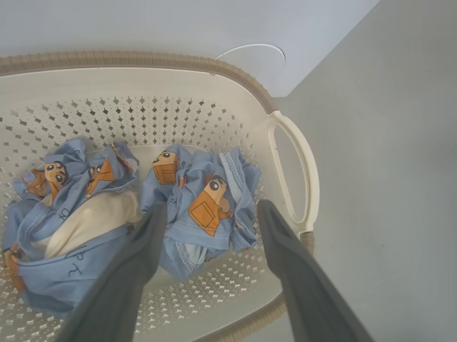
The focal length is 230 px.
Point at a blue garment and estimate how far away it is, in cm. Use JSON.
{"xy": [207, 193], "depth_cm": 19.3}
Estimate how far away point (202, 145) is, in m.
0.312
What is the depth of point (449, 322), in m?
0.344
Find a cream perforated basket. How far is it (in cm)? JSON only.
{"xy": [4, 107], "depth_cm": 18.5}
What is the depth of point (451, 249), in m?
0.386
